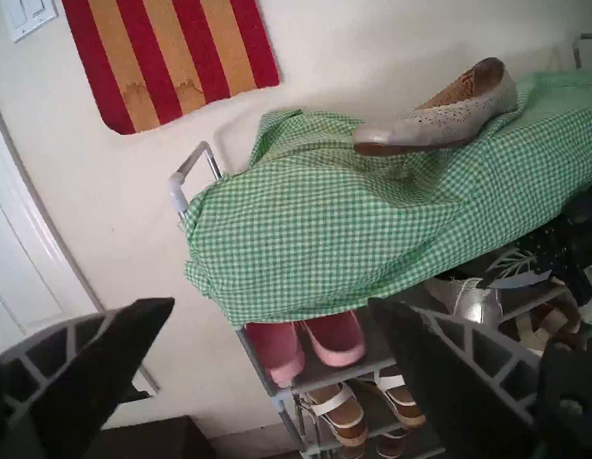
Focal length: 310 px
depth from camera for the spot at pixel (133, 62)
50.0 cm
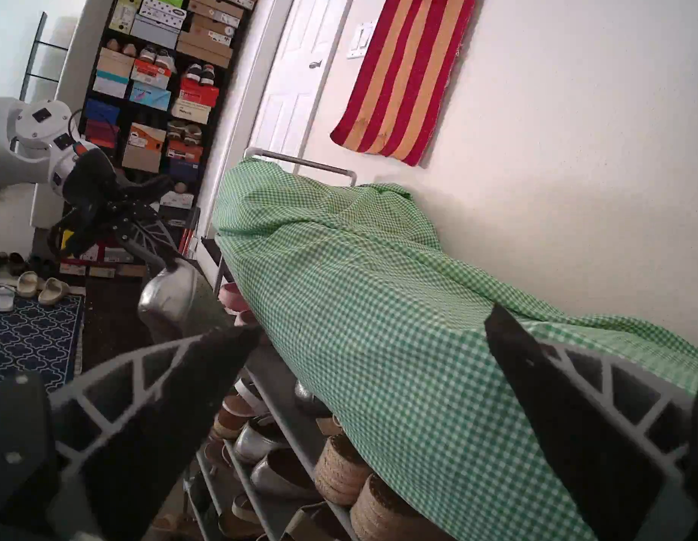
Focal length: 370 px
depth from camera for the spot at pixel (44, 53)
325.2 cm
